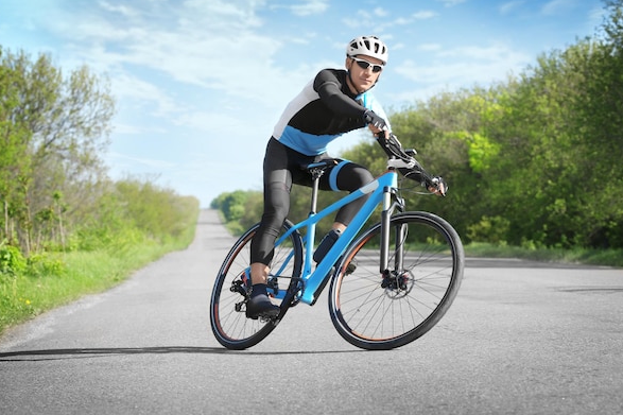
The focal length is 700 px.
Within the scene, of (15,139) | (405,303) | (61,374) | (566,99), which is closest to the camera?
(61,374)

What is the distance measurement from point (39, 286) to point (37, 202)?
40.8 ft

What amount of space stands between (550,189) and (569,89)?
5.46 metres

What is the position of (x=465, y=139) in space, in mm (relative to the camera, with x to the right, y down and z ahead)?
(10019, -4421, 45710)

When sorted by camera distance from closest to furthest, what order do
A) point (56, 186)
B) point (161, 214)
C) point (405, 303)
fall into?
point (405, 303) < point (56, 186) < point (161, 214)

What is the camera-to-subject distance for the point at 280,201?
219 inches

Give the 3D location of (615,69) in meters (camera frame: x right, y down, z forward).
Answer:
(9.63, -4.38, 22.26)

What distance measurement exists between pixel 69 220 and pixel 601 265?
16.9m

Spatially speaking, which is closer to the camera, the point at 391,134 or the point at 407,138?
the point at 391,134

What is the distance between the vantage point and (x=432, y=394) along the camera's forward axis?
12.8 ft

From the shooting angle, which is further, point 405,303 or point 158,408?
point 405,303

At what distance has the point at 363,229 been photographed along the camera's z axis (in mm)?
5571

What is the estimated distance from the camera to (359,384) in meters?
4.17

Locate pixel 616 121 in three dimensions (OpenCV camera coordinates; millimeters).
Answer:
(9535, -2691, 21952)

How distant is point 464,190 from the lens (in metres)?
45.8

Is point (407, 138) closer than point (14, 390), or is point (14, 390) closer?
point (14, 390)

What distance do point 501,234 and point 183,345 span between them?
35.9 metres

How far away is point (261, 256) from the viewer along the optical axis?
5.57 m

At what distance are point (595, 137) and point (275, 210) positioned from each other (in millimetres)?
19681

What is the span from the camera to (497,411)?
11.4ft

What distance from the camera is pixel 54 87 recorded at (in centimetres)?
2523

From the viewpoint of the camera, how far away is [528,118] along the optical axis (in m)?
35.3

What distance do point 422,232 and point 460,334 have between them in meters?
1.73
